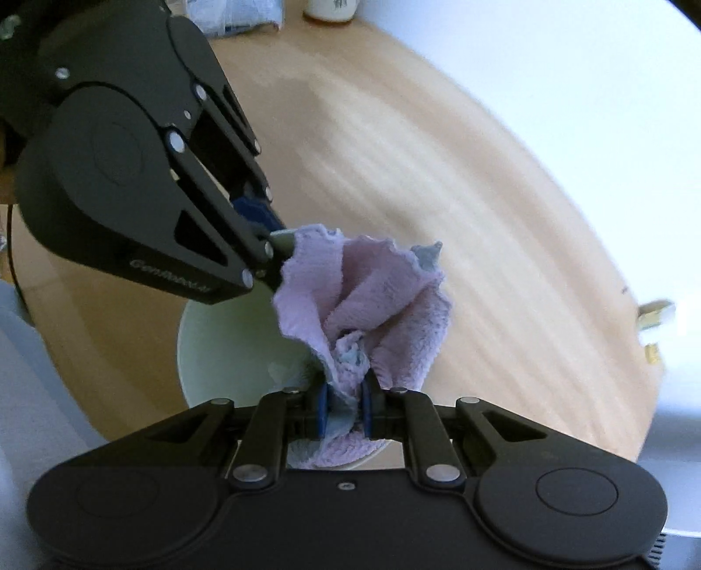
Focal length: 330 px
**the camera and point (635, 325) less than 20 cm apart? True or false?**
False

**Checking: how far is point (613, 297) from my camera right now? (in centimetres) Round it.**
33 cm

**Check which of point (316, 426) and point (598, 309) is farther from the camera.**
Point (598, 309)

